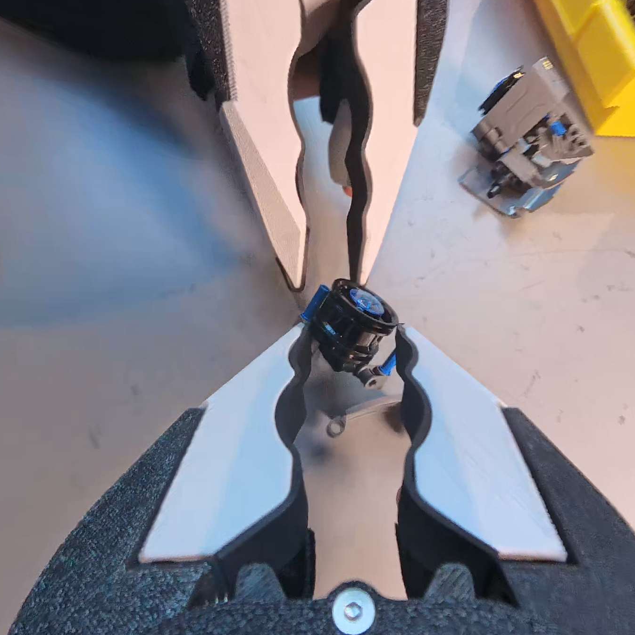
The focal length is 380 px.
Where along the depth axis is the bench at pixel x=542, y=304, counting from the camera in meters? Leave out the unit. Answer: 0.210
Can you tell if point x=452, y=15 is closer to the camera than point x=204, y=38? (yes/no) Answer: no
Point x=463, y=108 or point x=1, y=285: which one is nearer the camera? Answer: point x=1, y=285
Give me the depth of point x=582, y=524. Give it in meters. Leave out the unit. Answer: 0.058
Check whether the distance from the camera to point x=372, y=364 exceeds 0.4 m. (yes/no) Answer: no
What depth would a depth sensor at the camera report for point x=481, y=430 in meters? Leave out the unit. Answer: 0.080
